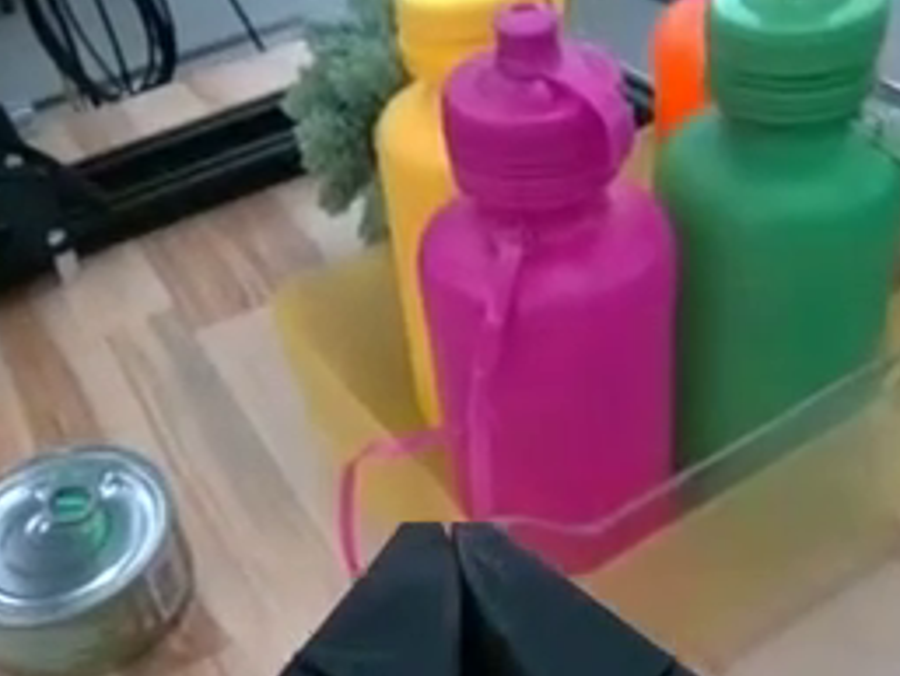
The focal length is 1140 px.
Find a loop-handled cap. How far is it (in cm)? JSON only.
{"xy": [537, 120], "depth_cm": 27.9}
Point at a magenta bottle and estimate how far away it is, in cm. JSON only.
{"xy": [544, 257], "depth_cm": 30.1}
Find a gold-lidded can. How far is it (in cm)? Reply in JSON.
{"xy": [64, 544], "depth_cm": 40.1}
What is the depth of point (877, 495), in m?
0.36
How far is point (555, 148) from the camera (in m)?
0.28
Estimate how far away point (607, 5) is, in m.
2.93
